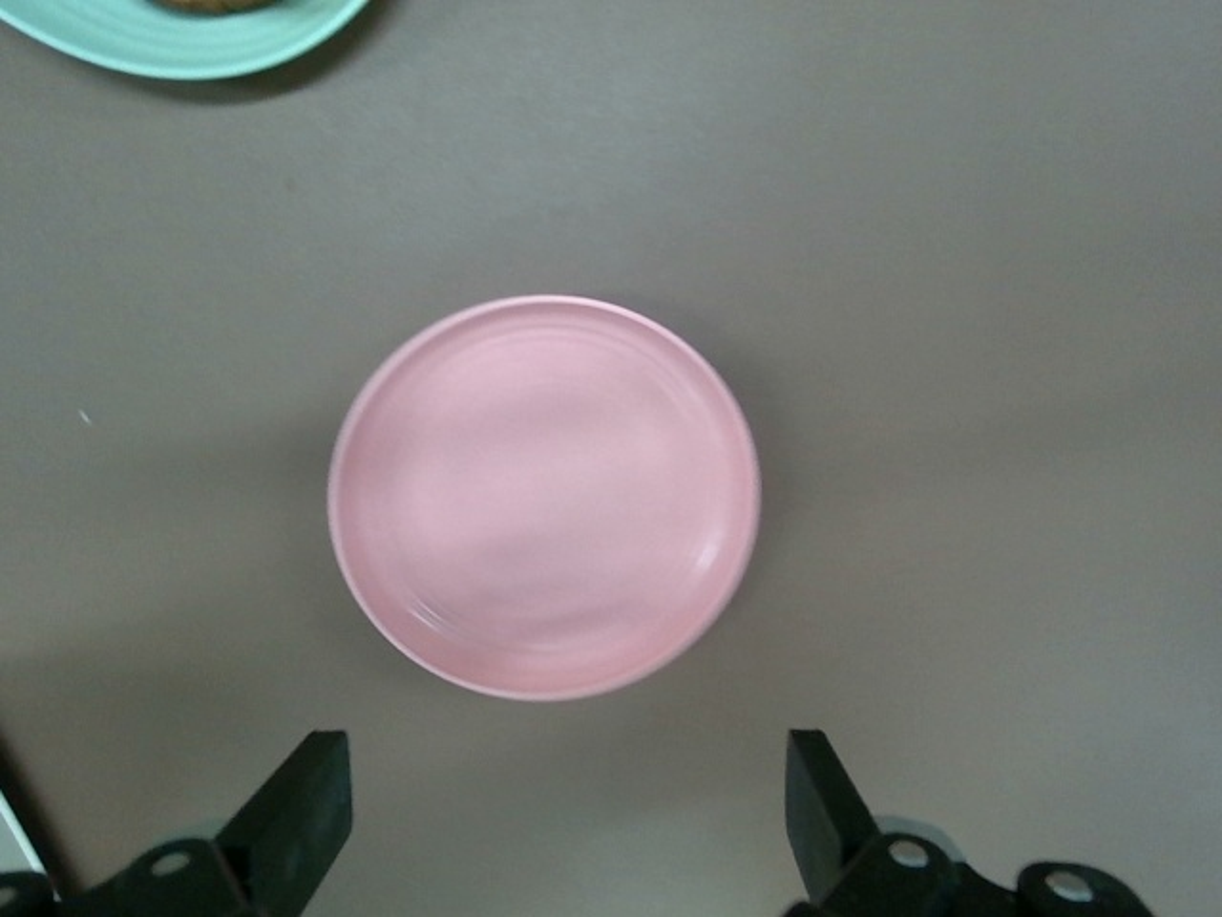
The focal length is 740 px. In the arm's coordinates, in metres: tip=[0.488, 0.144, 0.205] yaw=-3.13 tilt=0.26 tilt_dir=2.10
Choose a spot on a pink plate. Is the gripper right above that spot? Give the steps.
Pink plate: at (545, 495)
Going straight down, the gripper lands at: (539, 466)
Gap right in the image: about 0.002 m
Gap up in the image: about -0.015 m
Image right, in the arm's axes = (cos(yaw), sin(yaw)) = (cos(-3.13), sin(-3.13)) = (-1.000, -0.012)
Image up, in the arm's axes = (-sin(yaw), cos(yaw)) = (0.012, -1.000)
Move = gap right * image right + gap up * image up = 0.002 * (-1.000, -0.012) + (-0.015) * (0.012, -1.000) = (-0.002, 0.015) m
New position = tip + move = (0.488, 0.144) + (-0.002, 0.015) = (0.486, 0.159) m
Length of the move = sqrt((-0.002)^2 + 0.015^2) = 0.015 m
Lined up (within 0.02 m)? 0.015 < 0.02, so yes
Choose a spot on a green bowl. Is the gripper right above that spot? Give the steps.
Green bowl: at (134, 37)
Going straight down, the gripper lands at: (539, 466)
Gap right in the image: about -0.145 m
Gap up in the image: about 0.184 m
Image right, in the arm's axes = (cos(yaw), sin(yaw)) = (cos(-3.13), sin(-3.13)) = (-1.000, -0.012)
Image up, in the arm's axes = (-sin(yaw), cos(yaw)) = (0.012, -1.000)
Move = gap right * image right + gap up * image up = -0.145 * (-1.000, -0.012) + 0.184 * (0.012, -1.000) = (0.147, -0.182) m
New position = tip + move = (0.488, 0.144) + (0.147, -0.182) = (0.635, -0.038) m
Length of the move = sqrt(0.147^2 + (-0.182)^2) = 0.234 m
Lined up (within 0.02 m)? 0.234 >= 0.02, so no
